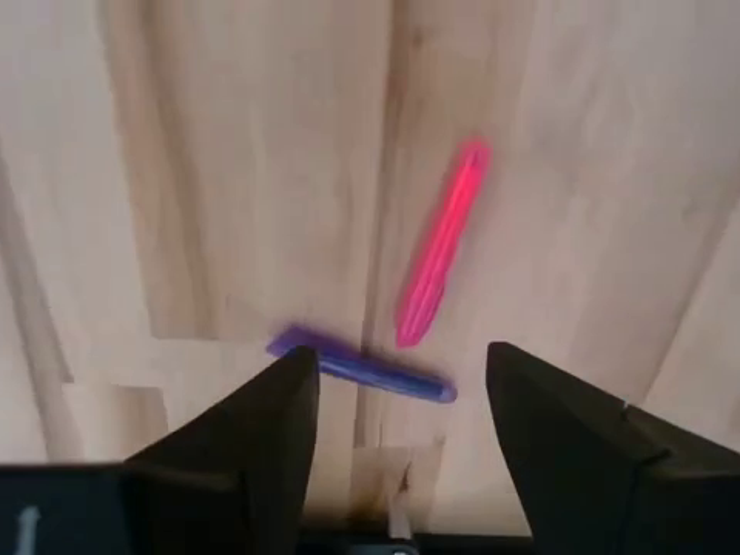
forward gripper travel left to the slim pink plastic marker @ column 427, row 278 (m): 0.093
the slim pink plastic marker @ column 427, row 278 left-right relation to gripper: right
